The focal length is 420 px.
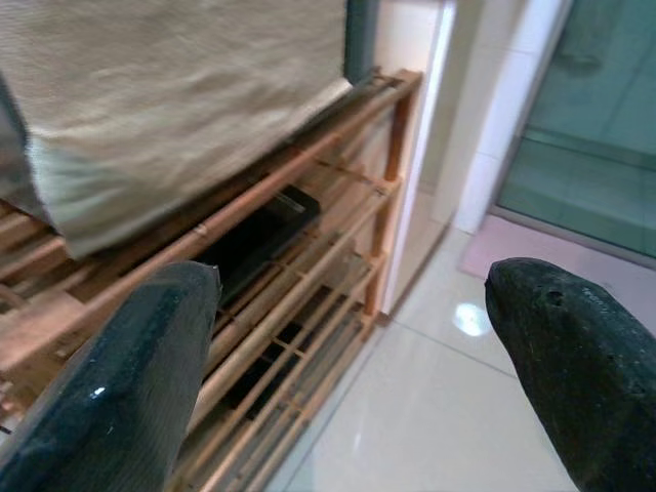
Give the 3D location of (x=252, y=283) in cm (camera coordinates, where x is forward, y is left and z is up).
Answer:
(52.4, 9.2, -5.6)

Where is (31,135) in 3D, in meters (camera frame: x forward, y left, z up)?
(0.220, 0.156, 0.055)

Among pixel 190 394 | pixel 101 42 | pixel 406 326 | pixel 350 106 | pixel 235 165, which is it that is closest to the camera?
pixel 190 394

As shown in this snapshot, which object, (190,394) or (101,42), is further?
(101,42)

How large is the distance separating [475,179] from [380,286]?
476 mm

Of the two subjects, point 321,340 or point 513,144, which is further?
point 513,144

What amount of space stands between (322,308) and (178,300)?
68.8 cm

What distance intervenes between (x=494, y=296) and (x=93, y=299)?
0.824 feet

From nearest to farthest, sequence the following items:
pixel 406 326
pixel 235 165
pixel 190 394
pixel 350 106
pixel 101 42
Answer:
1. pixel 190 394
2. pixel 101 42
3. pixel 235 165
4. pixel 350 106
5. pixel 406 326

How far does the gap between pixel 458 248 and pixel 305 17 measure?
37.02 inches

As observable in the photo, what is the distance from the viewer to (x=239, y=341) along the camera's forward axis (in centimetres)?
47.8

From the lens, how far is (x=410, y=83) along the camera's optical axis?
0.585 metres

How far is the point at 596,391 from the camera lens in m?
0.064

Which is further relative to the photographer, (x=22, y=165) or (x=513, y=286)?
(x=22, y=165)

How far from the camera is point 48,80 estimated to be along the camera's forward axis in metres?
0.211

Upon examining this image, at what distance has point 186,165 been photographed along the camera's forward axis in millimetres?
297

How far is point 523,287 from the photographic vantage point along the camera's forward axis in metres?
0.082

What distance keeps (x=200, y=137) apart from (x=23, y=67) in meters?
0.113

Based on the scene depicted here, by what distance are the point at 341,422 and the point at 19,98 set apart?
783 millimetres

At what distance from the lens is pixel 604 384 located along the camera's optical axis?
6.3cm

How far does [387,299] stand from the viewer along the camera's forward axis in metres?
0.918

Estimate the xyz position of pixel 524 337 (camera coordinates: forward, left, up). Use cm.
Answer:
(8.3, -4.0, -2.0)

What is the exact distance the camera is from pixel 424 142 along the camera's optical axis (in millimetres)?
682
